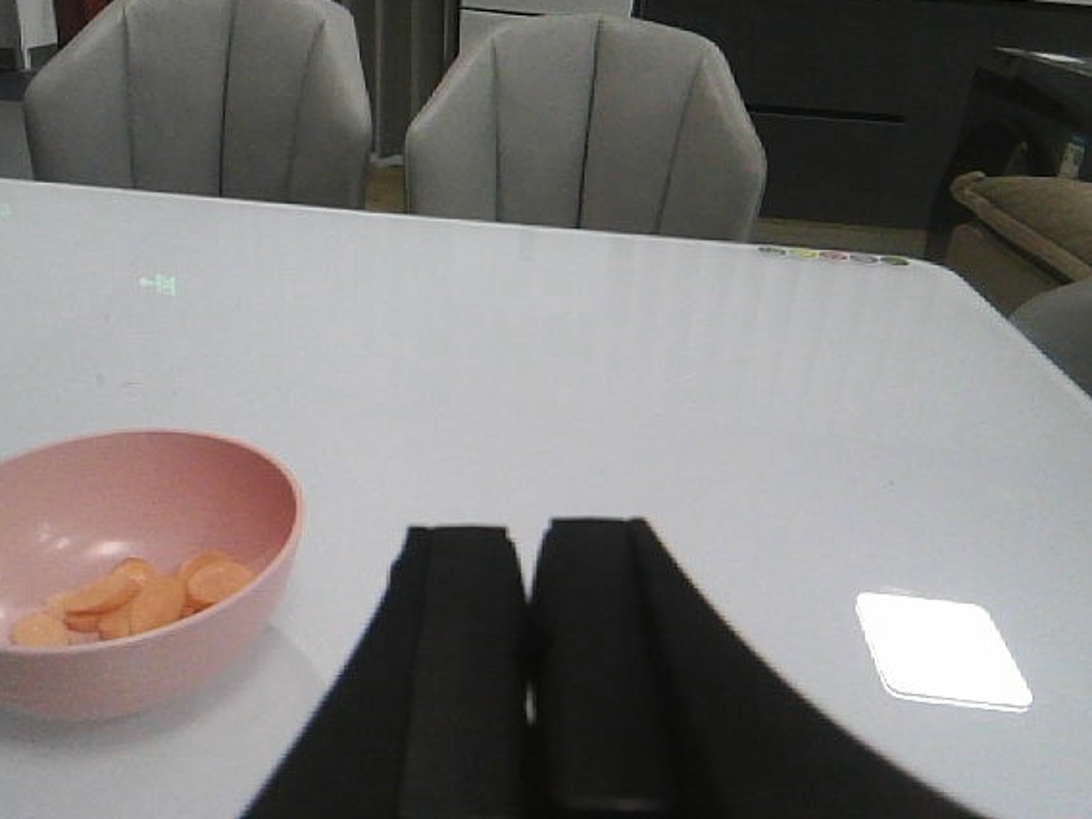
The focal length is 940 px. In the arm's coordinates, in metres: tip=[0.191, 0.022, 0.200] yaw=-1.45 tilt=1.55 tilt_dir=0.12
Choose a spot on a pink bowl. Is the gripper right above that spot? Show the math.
Pink bowl: pixel (43, 521)
Going straight down, the gripper lands at: (530, 595)
Offset right in the picture ≈ -0.184 m
Offset up in the picture ≈ 0.223 m
Picture right, in the arm's axes = (cos(yaw), sin(yaw)) = (cos(-1.45), sin(-1.45)) = (0.121, -0.993)
Picture up, in the arm's axes = (-sin(yaw), cos(yaw)) = (0.993, 0.121)
Move = offset right · picture right + offset up · picture up = -0.184 · (0.121, -0.993) + 0.223 · (0.993, 0.121) = (0.199, 0.210) m
New position = tip + move = (0.191, 0.022) + (0.199, 0.210) = (0.390, 0.232) m
Distance to move = √(0.199² + 0.210²) = 0.289 m
Lined up (within 0.02 m)? 0.289 ≥ 0.02, so no
